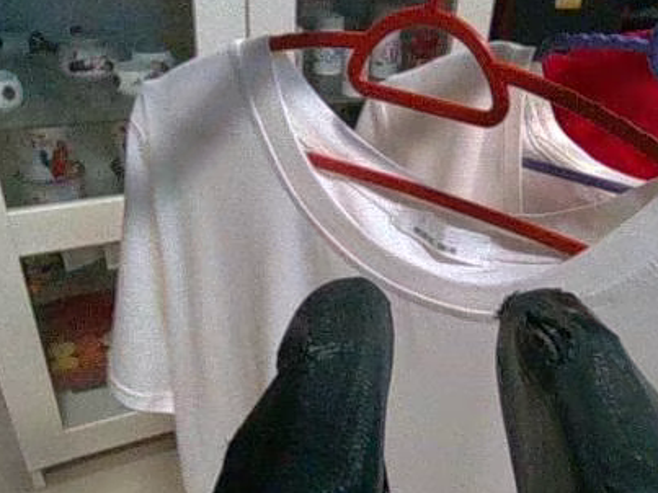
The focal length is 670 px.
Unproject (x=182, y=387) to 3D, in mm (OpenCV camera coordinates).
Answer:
(-95, 93, 441)

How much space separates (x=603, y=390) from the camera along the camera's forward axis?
2.67 inches

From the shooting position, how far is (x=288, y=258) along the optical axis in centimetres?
34.6

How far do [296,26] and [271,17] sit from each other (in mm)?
34

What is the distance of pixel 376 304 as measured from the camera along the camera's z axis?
0.301ft

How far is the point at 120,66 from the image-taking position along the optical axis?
33.04 inches

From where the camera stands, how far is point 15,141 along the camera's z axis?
818 mm

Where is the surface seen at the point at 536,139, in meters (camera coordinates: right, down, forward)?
(0.116, -0.060, 0.363)

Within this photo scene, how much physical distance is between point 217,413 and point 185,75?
0.216 m

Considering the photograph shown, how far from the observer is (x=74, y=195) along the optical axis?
2.747ft

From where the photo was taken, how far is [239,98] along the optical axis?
333mm

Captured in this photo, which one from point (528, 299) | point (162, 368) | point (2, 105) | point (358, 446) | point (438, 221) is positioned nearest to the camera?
point (358, 446)

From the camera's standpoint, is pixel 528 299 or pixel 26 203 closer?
pixel 528 299

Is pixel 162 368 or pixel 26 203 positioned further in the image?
pixel 26 203

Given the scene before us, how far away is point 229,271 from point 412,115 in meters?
0.138

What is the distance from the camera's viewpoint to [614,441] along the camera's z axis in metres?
0.062

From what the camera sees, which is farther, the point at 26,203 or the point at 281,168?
the point at 26,203

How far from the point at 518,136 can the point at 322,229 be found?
129 mm

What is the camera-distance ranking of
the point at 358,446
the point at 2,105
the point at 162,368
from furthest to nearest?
the point at 2,105
the point at 162,368
the point at 358,446

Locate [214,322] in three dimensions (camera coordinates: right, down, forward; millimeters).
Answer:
(-68, 46, 402)

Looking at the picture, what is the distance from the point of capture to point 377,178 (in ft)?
1.044

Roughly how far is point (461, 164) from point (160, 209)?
6.83 inches
